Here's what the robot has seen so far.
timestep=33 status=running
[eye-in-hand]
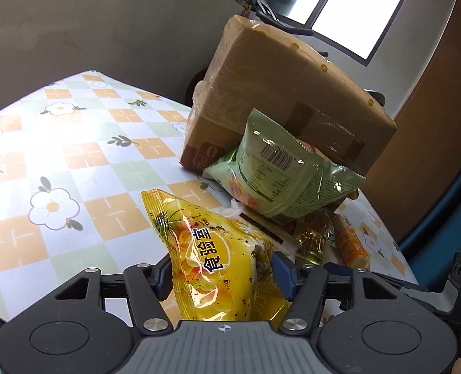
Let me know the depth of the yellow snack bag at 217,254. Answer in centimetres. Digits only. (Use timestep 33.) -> 12
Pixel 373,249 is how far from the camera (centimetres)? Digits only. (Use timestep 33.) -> 47
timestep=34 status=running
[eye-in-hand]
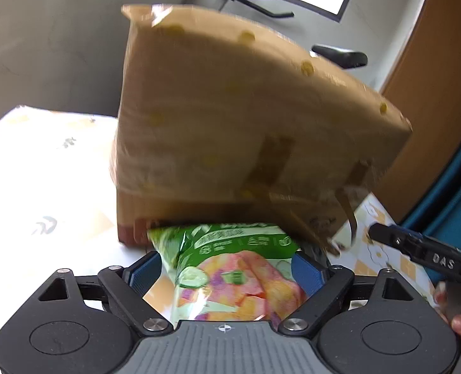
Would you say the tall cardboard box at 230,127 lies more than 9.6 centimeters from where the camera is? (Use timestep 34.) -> Yes.
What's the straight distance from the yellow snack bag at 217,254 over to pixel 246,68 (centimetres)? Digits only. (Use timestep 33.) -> 23
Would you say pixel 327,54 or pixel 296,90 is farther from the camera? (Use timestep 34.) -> pixel 327,54
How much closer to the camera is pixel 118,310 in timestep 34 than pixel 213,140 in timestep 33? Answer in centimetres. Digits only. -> 25
